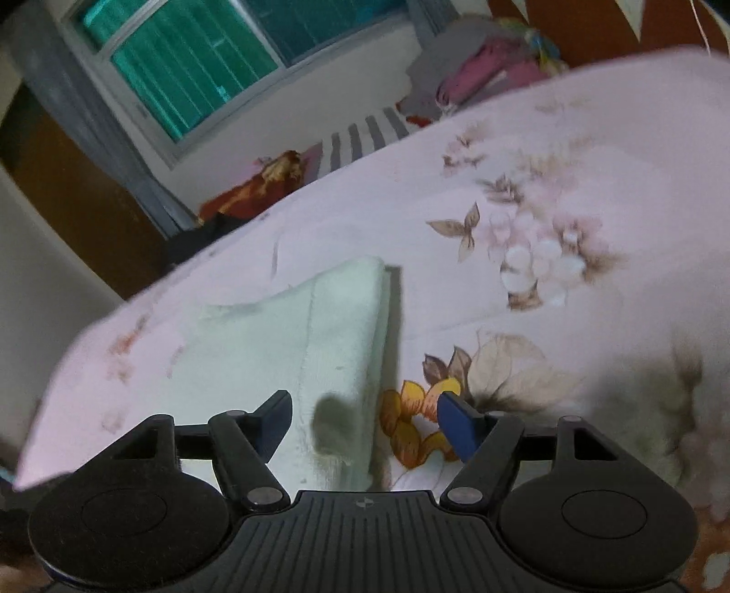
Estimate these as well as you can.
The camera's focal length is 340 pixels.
Input: Compute the depth of the spot at pixel (153, 314) in camera coordinates. (in centimetres) A rough figure will do. Digits only.
Output: 47
Input: Compute the depth of the spot at pixel (603, 166) in camera coordinates. (in centimetres) A rough figure will do. Digits only.
Output: 21
Input: Compute the depth of the spot at pixel (277, 135) in camera coordinates. (in centimetres) A rough figure will do. Digits only.
Output: 161
